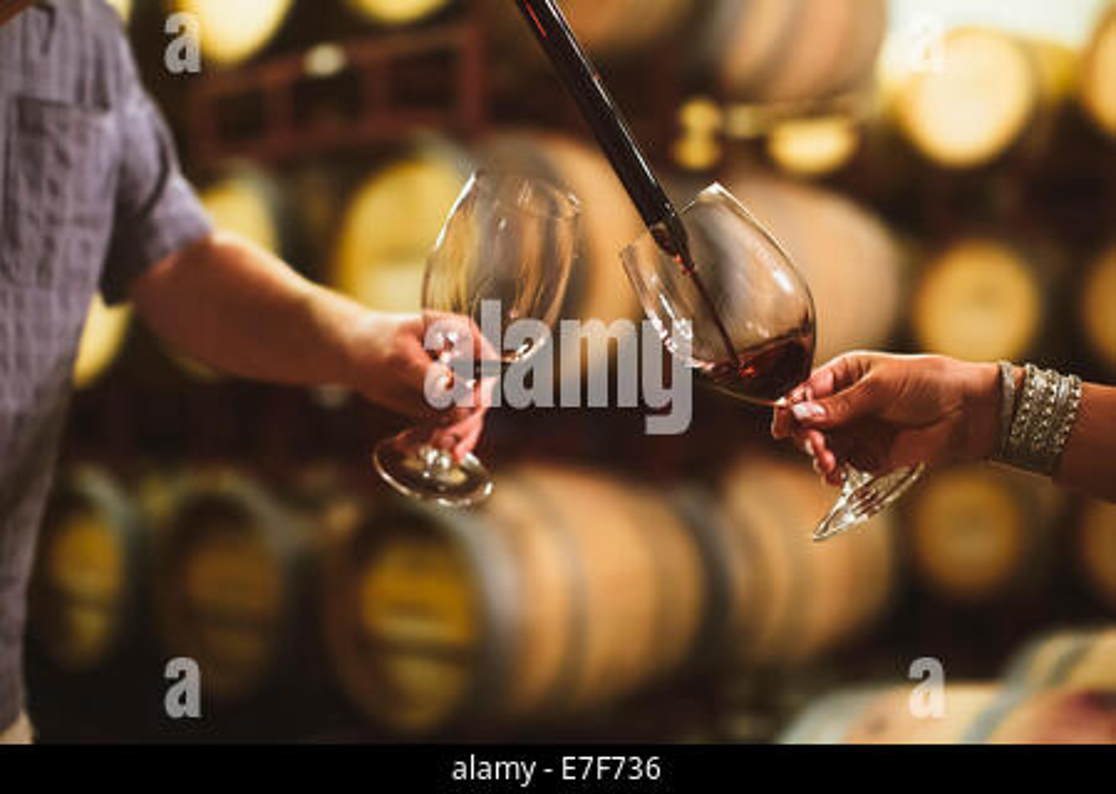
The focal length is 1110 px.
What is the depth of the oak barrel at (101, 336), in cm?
334.6
